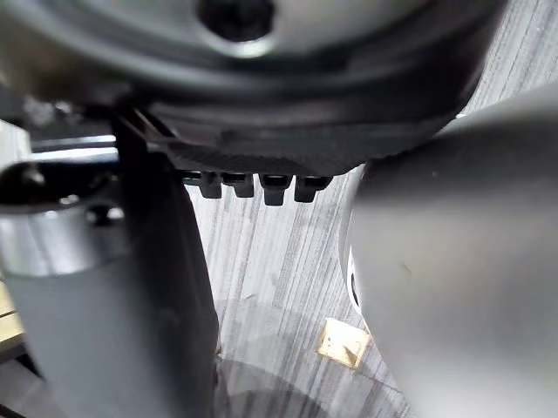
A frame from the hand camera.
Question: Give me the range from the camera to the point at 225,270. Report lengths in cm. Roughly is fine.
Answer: ~80 cm.

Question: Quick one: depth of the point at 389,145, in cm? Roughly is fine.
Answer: ~6 cm.

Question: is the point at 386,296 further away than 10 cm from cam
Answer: No.

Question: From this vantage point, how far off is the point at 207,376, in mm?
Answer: ~80 mm.

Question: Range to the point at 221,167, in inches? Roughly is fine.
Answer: ~3 in.

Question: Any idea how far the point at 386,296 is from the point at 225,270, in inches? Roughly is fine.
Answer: ~30 in.

